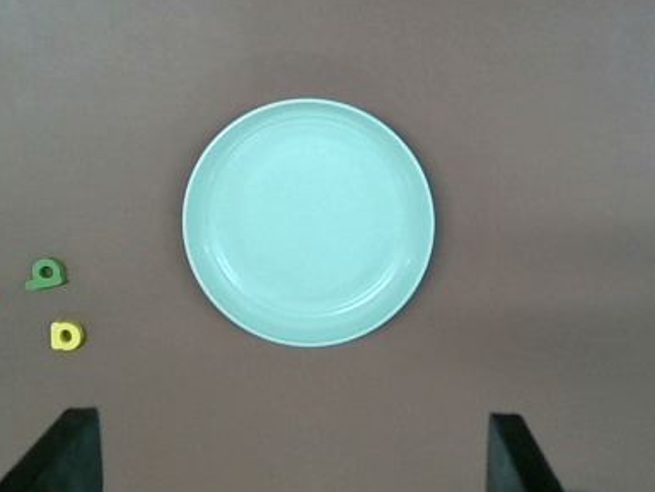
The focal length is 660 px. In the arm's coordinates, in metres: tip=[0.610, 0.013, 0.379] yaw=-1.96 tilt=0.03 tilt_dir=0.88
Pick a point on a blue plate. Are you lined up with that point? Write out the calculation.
Blue plate: pixel (307, 200)
Where the gripper would land: (339, 211)
Gap right in the picture ≈ -0.026 m
Gap up in the picture ≈ 0.009 m
Picture right, in the arm's axes = (cos(yaw), sin(yaw)) = (cos(-1.96), sin(-1.96)) = (-0.379, -0.925)
Picture up, in the arm's axes = (-sin(yaw), cos(yaw)) = (0.925, -0.379)
Move = gap right · picture right + gap up · picture up = -0.026 · (-0.379, -0.925) + 0.009 · (0.925, -0.379) = (0.018, 0.021) m
New position = tip + move = (0.610, 0.013) + (0.018, 0.021) = (0.628, 0.034) m
Length of the move = √(0.018² + 0.021²) = 0.028 m
Lined up (within 0.02 m)? 0.028 ≥ 0.02, so no
